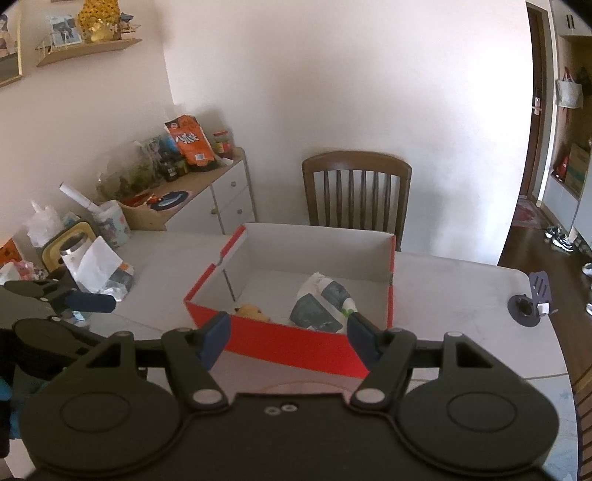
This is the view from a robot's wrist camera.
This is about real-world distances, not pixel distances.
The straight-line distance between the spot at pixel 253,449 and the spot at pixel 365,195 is 119.0 centimetres.
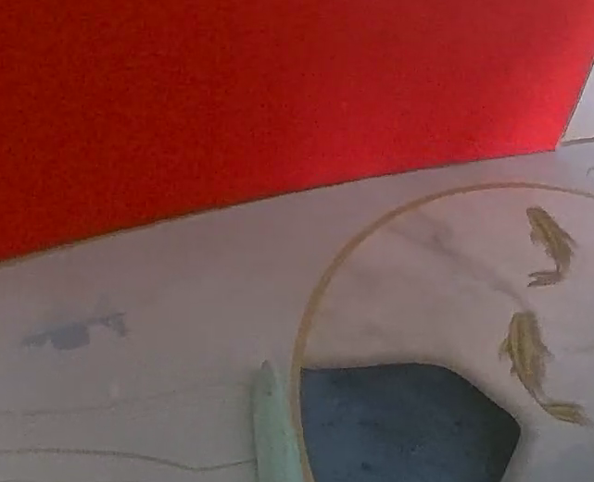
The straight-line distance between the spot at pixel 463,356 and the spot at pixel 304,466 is 7.1 centimetres.
